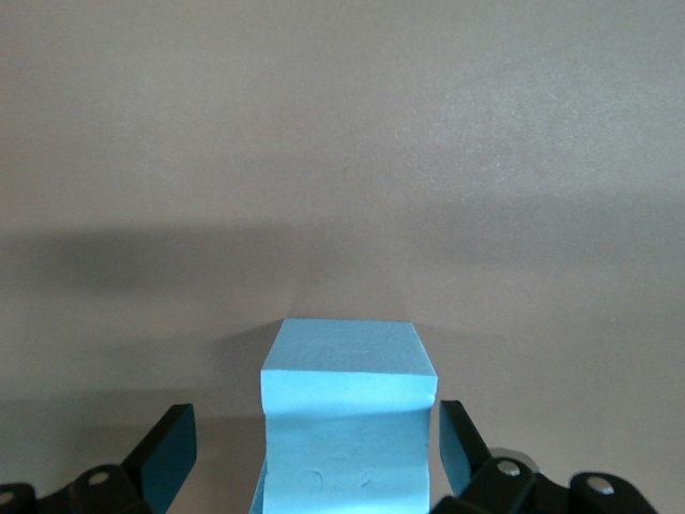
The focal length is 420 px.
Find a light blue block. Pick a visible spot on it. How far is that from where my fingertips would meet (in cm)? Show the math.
Where the fingertips would meet: pixel (317, 409), depth: about 16.4 cm
Light blue block: pixel (348, 386), depth: about 14.0 cm
Ahead = object depth - fingertip depth = 14.0 - 16.4 = -2.4 cm
Right of the fingertips: about 1.2 cm
Down from the fingertips: about -1.7 cm
Total distance = sqrt(ahead^2 + right^2 + down^2) = sqrt((-2.4)^2 + 1.2^2 + (-1.7)^2) = 3.2 cm
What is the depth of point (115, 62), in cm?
17.8
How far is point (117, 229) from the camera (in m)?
0.190
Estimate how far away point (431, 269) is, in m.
0.192
